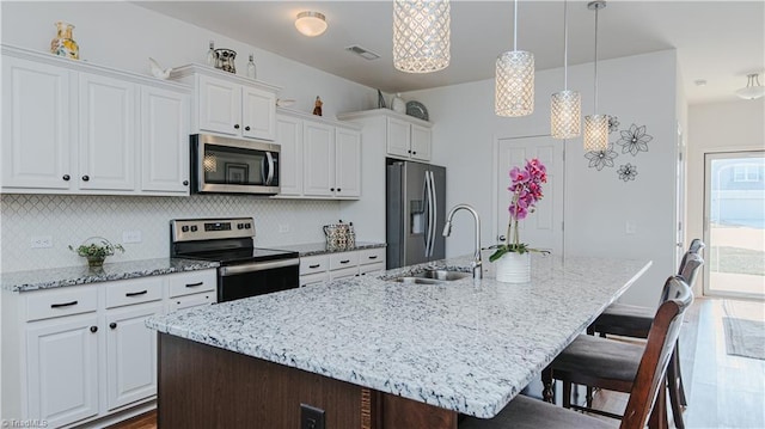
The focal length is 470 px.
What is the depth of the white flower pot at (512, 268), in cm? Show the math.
Opposite edges: (495, 268), (530, 268)
True span: about 17.0 cm
Apparent span = 530 - 495 = 35 px
Depth = focal length * true span / apparent span = 470 * 17.0 / 35 = 228.3 cm
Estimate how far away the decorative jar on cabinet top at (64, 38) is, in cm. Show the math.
Opposite edges: (64, 22), (64, 57)
True span: about 20.4 cm
Apparent span = 57 - 22 = 35 px
Depth = focal length * true span / apparent span = 470 * 20.4 / 35 = 273.9 cm
